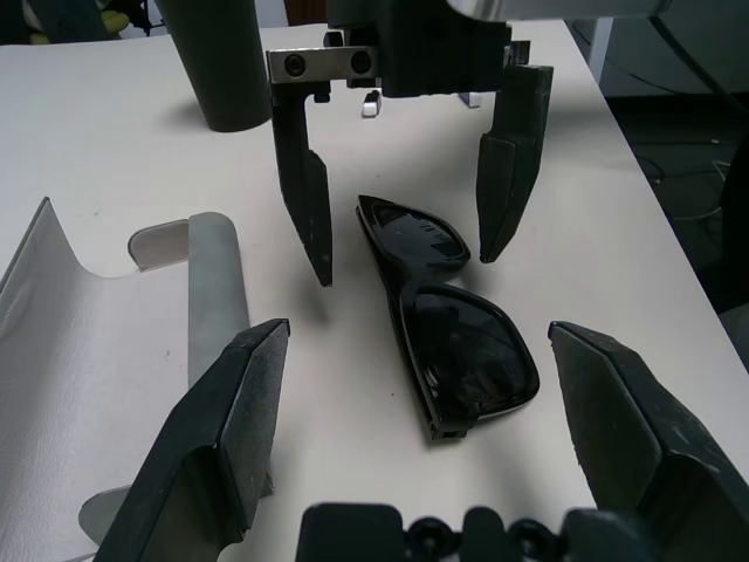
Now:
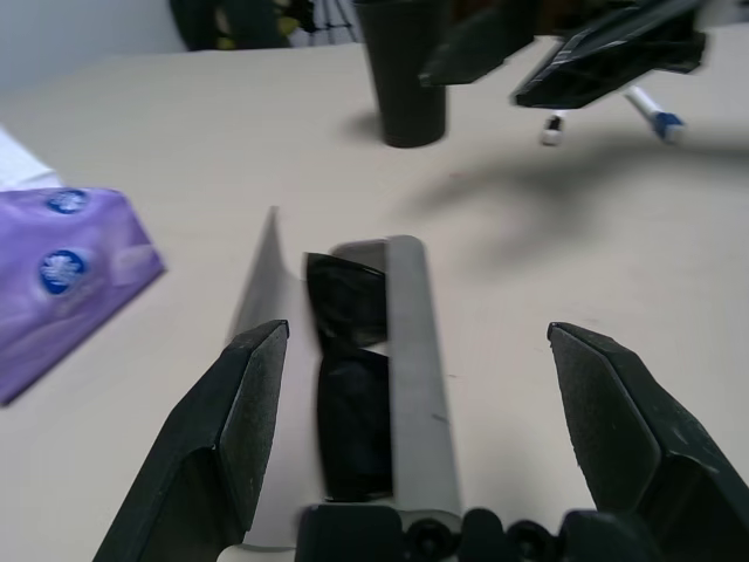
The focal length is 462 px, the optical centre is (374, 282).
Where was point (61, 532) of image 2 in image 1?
out of view
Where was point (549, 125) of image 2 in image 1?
[366, 99]
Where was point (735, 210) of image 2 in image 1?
hidden
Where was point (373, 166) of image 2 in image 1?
[193, 153]
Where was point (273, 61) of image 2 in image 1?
[88, 55]
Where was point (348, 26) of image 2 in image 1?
hidden
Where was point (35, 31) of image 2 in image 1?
out of view
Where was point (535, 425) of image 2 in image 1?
[342, 379]
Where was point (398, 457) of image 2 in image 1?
hidden
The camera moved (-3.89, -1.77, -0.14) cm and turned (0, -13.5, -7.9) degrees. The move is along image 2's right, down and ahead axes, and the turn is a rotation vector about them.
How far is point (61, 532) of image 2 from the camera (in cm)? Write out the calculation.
Same point in image 1: out of view, so can't triangulate
Estimated depth ≈ 17.8 cm
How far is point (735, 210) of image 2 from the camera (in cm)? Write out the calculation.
Same point in image 1: hidden, so can't triangulate
Estimated depth ≈ 26.5 cm
